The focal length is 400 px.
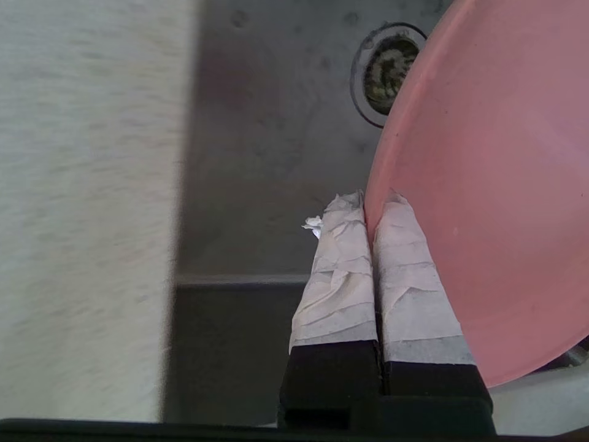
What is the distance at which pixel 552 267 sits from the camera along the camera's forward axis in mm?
198

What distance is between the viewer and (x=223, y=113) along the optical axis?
0.42 meters

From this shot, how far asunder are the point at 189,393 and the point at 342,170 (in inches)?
11.77

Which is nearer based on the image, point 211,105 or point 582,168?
point 582,168

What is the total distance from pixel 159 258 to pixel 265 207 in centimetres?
25.8

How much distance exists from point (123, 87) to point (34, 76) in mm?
32

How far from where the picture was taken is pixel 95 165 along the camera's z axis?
187mm

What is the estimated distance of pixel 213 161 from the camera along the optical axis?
43.1 cm

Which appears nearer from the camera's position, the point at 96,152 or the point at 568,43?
the point at 568,43

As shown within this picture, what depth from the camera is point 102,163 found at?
0.618 ft

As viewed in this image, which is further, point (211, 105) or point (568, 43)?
point (211, 105)

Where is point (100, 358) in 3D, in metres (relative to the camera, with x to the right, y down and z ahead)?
(-0.107, 0.076, 0.226)

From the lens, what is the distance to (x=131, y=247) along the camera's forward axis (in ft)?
0.69

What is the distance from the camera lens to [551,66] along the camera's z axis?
14.6cm

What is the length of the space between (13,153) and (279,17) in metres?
0.31

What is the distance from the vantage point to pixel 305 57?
1.400ft

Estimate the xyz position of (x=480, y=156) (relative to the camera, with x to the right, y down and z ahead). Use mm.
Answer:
(76, -26, 156)

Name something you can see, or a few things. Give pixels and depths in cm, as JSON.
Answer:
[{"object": "drain strainer", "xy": [382, 70], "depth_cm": 46.4}, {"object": "pink plate", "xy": [546, 171], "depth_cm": 17.3}]
